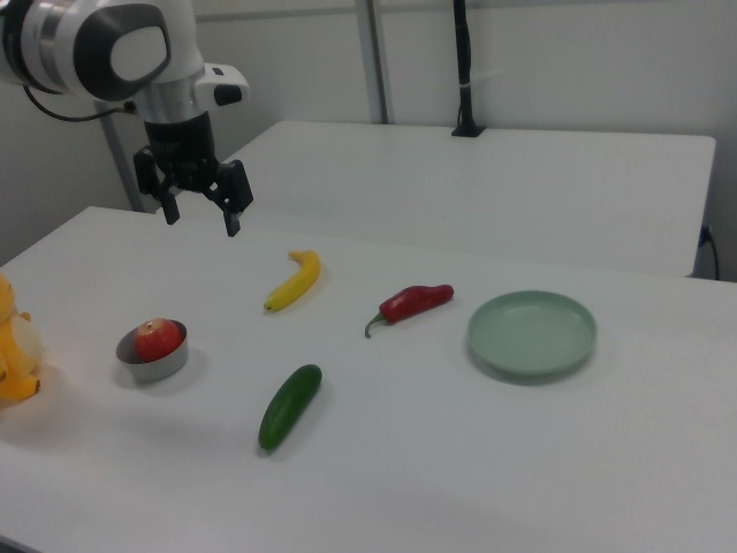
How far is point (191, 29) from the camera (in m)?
0.756
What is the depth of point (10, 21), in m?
0.680
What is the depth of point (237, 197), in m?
0.856
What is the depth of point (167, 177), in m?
0.869
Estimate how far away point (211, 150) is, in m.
0.844
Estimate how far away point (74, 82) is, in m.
0.668
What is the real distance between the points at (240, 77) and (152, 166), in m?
0.170
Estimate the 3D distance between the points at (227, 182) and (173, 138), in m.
0.081
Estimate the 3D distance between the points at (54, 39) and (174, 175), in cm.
23.4
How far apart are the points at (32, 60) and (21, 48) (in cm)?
1.6
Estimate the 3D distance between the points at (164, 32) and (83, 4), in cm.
7.9
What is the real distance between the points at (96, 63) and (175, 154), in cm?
17.4
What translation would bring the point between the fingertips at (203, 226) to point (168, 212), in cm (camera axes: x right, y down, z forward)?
-4.4, -1.8, -0.5
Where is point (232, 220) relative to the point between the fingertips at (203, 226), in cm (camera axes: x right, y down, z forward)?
4.5, -0.5, -3.6
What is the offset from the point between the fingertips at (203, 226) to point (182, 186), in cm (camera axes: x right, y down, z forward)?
-1.5, -4.7, -4.8
